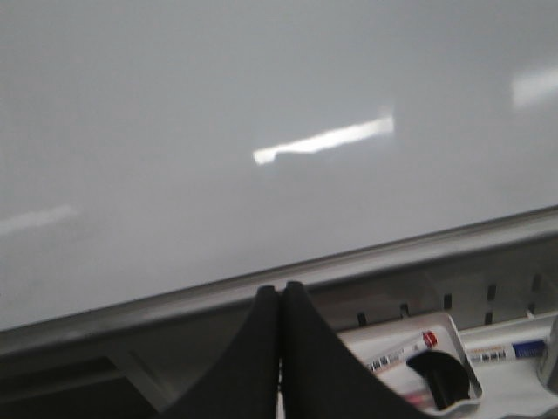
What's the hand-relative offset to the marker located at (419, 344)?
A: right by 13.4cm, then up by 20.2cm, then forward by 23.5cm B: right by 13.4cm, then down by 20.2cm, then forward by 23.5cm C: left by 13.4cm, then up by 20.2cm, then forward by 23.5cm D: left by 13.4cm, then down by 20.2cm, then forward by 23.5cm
B: right by 13.4cm, then down by 20.2cm, then forward by 23.5cm
